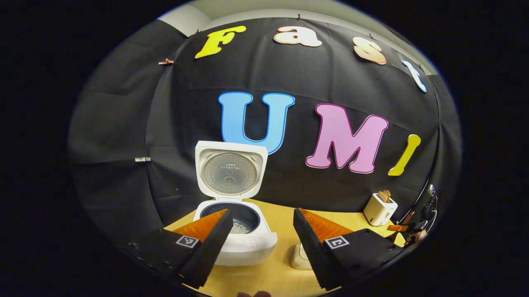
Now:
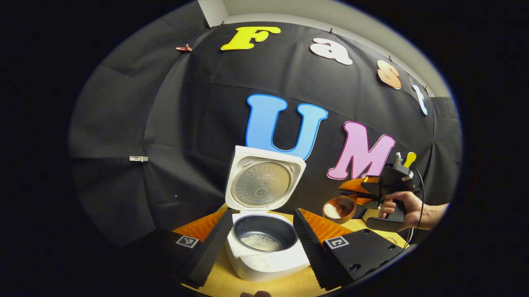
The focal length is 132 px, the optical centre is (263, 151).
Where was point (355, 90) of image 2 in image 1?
[327, 70]
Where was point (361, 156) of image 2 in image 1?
[344, 141]
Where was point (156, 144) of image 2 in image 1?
[156, 146]
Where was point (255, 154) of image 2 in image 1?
[212, 147]
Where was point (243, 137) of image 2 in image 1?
[220, 133]
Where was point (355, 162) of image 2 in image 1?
[337, 148]
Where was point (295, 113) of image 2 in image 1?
[261, 104]
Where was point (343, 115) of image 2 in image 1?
[314, 99]
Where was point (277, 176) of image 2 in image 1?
[240, 165]
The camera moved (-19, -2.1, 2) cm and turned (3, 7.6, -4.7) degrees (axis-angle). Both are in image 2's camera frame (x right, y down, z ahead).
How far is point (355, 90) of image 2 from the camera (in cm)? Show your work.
Same point in image 1: (327, 70)
Lens distortion: too large to triangulate
Estimated depth ≈ 44.4 cm
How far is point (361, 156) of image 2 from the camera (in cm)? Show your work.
Same point in image 1: (344, 141)
Lens distortion: too large to triangulate
Estimated depth ≈ 50.4 cm
